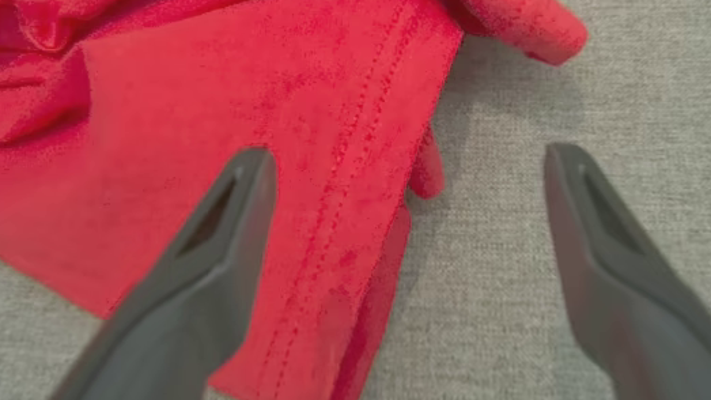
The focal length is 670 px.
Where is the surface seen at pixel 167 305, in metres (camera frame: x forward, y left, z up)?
(0.080, 0.021, -0.012)

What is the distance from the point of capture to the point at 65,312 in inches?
7.26

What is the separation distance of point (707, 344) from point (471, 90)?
12.7 cm

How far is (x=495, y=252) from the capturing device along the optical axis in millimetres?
170

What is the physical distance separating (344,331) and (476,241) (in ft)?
0.15

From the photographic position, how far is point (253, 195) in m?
0.10

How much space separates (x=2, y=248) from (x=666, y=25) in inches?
7.77

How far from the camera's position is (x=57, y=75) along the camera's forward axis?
0.19 m

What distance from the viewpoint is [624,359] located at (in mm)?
79

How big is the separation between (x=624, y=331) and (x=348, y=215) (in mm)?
79

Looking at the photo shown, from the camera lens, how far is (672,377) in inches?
2.82

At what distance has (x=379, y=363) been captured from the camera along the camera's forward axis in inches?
6.51

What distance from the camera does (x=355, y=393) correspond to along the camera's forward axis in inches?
6.30

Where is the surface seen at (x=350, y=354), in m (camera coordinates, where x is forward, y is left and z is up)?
(0.157, 0.001, -0.034)

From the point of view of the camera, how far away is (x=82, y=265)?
0.17 meters

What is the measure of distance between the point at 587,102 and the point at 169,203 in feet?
0.37

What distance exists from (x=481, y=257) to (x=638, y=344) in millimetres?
94

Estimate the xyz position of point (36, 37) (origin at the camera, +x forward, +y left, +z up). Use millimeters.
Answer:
(205, 98, 50)
